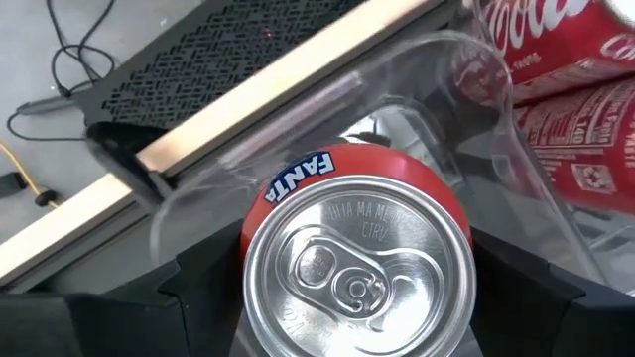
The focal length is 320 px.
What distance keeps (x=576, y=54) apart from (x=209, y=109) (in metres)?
0.20

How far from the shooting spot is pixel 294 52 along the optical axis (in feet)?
0.72

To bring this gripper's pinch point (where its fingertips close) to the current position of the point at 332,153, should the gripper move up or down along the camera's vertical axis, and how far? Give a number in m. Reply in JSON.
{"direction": "up", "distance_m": 0.026}

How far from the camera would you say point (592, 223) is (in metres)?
0.23

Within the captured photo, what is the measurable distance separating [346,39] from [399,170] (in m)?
0.17

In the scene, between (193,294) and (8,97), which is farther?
(8,97)

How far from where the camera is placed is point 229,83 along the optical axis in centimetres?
50.0

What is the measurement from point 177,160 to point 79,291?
0.15 metres

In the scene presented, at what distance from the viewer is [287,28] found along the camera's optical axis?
1.587 ft

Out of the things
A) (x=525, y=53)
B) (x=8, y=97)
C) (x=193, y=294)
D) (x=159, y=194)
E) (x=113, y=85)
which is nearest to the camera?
(x=193, y=294)

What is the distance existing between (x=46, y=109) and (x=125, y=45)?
0.38 meters

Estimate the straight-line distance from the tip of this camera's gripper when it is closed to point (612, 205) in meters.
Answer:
0.11

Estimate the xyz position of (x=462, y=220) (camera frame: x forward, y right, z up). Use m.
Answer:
(0.075, 0.033, -0.009)

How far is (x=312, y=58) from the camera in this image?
217 millimetres

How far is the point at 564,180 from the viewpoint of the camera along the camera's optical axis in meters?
0.15

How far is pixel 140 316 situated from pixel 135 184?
19.9 cm

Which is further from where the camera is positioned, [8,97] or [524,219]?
[8,97]

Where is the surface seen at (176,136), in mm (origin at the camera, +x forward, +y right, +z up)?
(230, -104, 33)

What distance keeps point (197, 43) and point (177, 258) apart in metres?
0.52

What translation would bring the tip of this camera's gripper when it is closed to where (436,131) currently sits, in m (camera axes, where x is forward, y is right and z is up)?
(0.120, 0.072, 0.055)

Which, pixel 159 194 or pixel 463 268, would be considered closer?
pixel 463 268

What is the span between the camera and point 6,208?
3.834ft

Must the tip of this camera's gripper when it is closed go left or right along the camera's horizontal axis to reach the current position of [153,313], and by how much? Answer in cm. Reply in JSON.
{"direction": "left", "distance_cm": 3.7}

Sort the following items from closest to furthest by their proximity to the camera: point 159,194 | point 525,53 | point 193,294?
point 193,294 → point 525,53 → point 159,194

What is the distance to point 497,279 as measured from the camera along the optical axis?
0.254ft

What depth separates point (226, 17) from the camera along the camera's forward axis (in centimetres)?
49.3

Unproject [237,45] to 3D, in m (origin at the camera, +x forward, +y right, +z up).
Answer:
(0.495, -0.128, 0.212)
